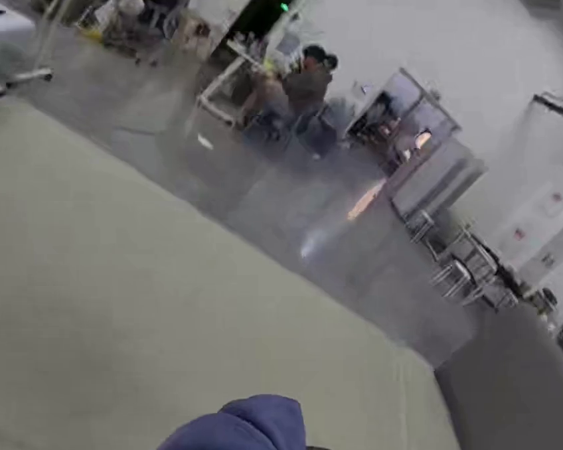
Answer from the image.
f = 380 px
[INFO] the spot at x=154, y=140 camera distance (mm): 2661
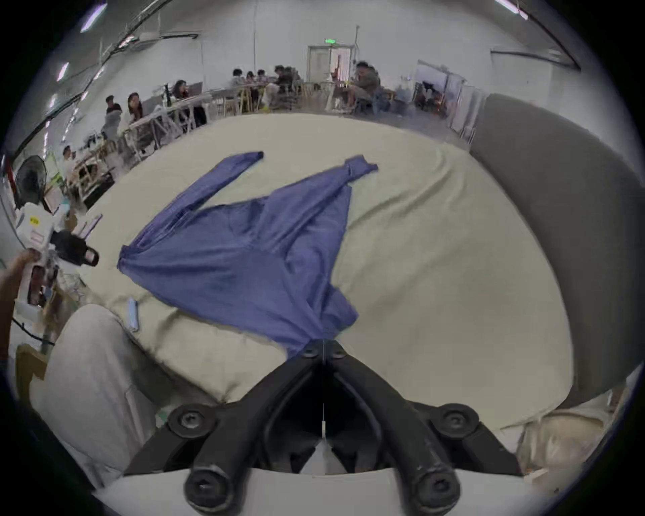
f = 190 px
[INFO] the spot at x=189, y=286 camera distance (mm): 276
